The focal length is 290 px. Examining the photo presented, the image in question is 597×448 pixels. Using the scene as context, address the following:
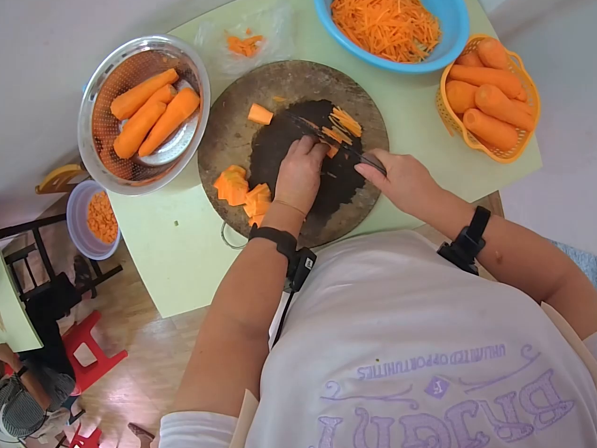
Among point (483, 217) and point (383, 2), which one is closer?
point (483, 217)

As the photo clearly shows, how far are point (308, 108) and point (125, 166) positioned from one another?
15.07 inches

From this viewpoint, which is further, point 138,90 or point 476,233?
point 138,90

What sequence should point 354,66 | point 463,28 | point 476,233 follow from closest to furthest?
point 476,233 → point 463,28 → point 354,66

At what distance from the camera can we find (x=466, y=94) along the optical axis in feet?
1.282

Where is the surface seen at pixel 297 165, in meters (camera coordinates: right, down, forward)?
(-0.001, -0.086, 0.421)

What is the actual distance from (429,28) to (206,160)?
50.7 centimetres

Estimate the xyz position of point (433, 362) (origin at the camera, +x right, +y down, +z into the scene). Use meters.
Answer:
(0.094, 0.100, 0.171)

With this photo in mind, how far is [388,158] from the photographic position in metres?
0.386

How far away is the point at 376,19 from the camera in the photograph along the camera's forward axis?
382 millimetres

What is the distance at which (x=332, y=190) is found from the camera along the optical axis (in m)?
0.502

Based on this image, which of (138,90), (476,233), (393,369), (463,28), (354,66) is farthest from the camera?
(354,66)

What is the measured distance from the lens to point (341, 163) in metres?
0.491

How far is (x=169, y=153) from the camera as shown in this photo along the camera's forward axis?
1.737 feet

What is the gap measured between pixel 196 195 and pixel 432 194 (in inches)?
17.04

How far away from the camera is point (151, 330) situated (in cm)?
136.0

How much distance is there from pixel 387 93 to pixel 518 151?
299mm

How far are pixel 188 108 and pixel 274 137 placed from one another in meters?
0.179

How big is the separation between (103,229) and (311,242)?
94.9cm

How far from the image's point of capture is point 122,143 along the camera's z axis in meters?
0.487

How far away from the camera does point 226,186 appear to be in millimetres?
471

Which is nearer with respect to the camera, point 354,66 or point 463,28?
point 463,28

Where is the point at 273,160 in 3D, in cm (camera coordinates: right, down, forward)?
(-4.4, -11.2, 50.3)
